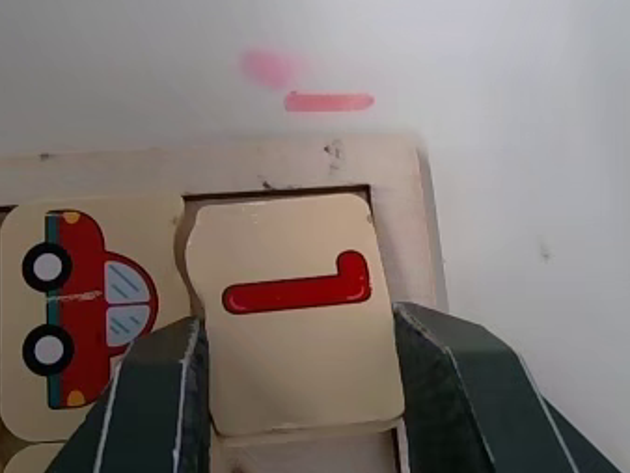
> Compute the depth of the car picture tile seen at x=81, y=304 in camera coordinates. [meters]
approximately 0.103 meters
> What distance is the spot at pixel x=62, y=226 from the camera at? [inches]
approximately 4.2 inches
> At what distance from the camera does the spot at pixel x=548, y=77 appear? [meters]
approximately 0.130 meters
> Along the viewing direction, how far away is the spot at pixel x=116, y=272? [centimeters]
approximately 10.6 centimeters
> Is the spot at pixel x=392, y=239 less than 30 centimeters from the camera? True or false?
true
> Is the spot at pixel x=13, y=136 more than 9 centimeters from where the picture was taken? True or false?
true
